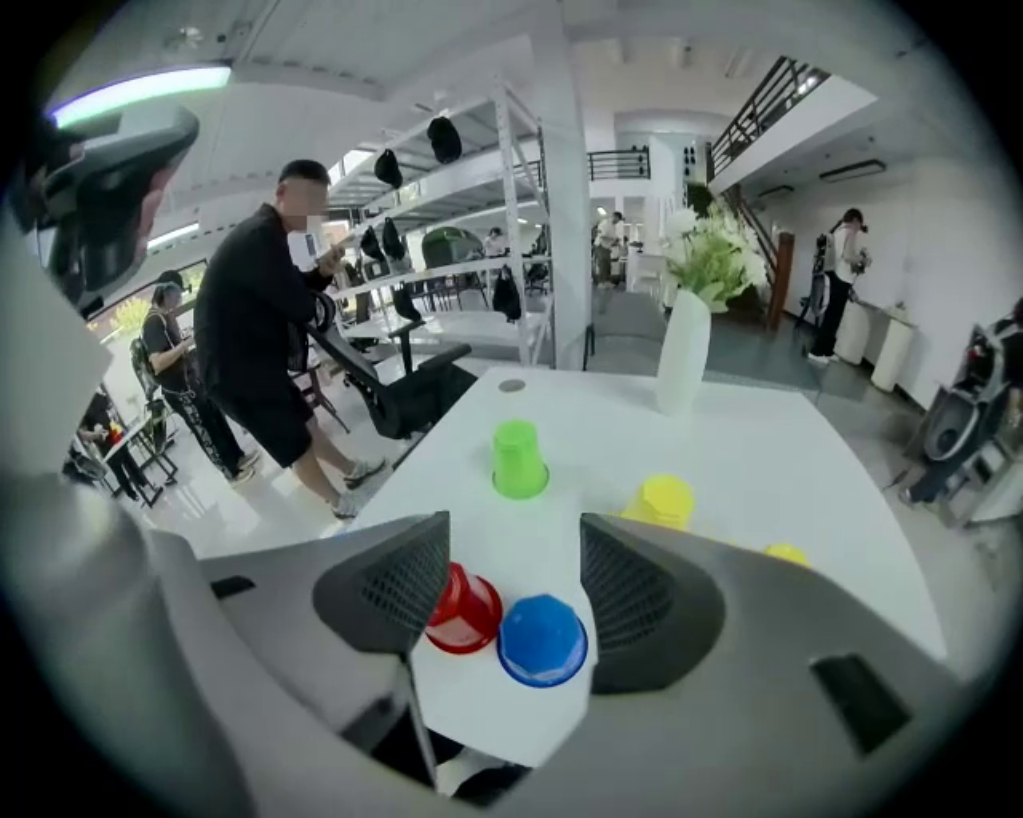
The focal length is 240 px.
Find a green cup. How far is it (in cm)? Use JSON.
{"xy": [517, 457], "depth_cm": 25.8}
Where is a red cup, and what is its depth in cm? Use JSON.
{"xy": [462, 607], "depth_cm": 13.0}
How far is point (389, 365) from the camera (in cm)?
247.4
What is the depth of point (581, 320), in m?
1.539
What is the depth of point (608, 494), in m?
0.273
